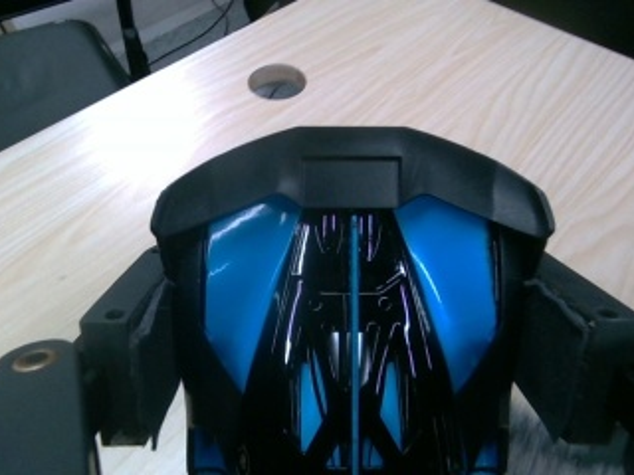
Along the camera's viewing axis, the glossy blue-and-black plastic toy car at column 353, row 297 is 7.6 centimeters out.
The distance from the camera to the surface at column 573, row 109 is 35.7 centimeters.
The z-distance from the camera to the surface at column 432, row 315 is 7.7 centimeters.
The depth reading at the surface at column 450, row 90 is 36.5 centimeters.
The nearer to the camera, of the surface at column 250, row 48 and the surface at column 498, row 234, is the surface at column 498, row 234.
